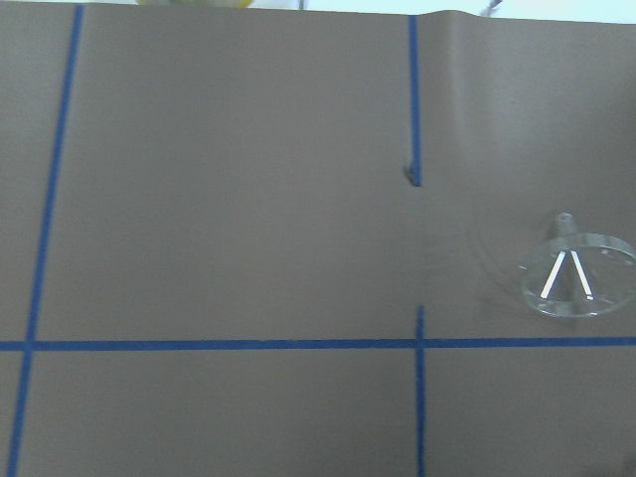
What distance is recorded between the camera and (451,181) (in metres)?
0.530

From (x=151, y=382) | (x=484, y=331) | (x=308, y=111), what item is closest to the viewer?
(x=151, y=382)

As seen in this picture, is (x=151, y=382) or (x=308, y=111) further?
(x=308, y=111)

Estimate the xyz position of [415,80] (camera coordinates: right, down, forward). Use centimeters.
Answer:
(11.7, -19.0, 54.9)

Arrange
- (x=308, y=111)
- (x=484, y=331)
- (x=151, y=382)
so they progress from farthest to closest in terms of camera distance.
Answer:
(x=308, y=111) → (x=484, y=331) → (x=151, y=382)

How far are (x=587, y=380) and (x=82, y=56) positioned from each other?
0.670 metres

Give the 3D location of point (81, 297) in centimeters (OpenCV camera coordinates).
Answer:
(-24.6, 6.0, 48.1)

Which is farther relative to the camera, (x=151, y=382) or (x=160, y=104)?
(x=160, y=104)

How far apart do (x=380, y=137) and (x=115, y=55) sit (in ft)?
1.050

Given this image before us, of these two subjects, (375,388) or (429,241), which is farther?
(429,241)

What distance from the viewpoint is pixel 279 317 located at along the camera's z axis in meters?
0.490

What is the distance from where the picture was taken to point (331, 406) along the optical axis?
476mm

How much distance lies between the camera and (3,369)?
1.521ft

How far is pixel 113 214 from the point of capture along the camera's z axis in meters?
0.499

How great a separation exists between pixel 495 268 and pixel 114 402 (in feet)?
1.400

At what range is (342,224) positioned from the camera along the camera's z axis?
1.682 ft

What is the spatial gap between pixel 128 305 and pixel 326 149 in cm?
27.3

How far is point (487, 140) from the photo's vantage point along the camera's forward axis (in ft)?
1.778

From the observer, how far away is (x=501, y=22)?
572 mm

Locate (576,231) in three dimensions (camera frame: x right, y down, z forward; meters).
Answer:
(0.297, -0.011, 0.529)

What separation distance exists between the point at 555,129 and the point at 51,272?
59.1 cm

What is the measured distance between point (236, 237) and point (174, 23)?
268 mm

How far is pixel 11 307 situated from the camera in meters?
0.475
